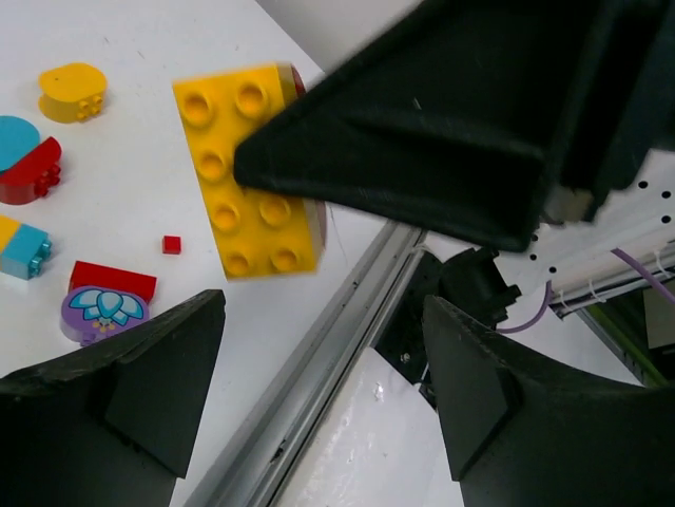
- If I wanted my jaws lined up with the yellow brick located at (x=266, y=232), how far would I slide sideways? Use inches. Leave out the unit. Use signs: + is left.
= +0.6
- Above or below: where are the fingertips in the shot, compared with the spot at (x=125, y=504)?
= above
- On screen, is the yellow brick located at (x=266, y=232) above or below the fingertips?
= above
